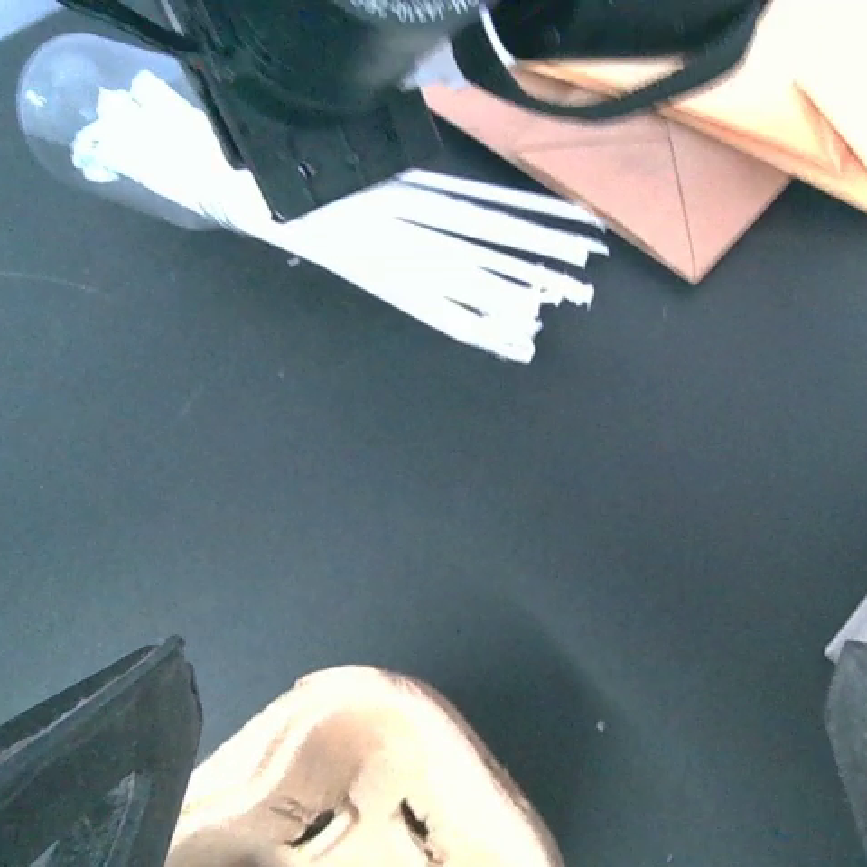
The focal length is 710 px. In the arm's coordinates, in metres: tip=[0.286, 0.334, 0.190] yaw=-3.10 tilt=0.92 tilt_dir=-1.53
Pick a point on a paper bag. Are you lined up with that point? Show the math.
Paper bag: at (855, 94)
Where the gripper would land if it went straight down: (516, 749)
Gap right in the picture ~ 0.161 m
Gap up in the picture ~ 0.273 m
Picture right, in the arm's axes = (cos(yaw), sin(yaw)) = (cos(-3.10), sin(-3.10)) = (-0.999, -0.042)
Picture up, in the arm's axes = (-sin(yaw), cos(yaw)) = (0.042, -0.999)
Move = gap right * picture right + gap up * picture up = 0.161 * (-0.999, -0.042) + 0.273 * (0.042, -0.999) = (-0.149, -0.279) m
New position = tip + move = (0.286, 0.334) + (-0.149, -0.279) = (0.137, 0.055) m
Distance to move = sqrt((-0.149)**2 + (-0.279)**2) = 0.316 m
Lined up (within 0.02 m)? 0.316 >= 0.02, so no
